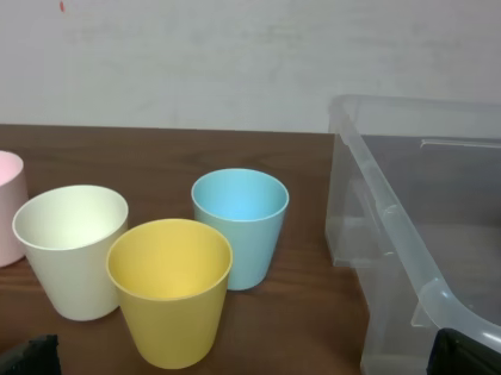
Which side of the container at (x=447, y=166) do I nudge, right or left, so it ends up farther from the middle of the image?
left
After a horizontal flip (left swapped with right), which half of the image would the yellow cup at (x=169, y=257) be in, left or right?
right
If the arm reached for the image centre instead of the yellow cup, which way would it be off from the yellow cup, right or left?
right
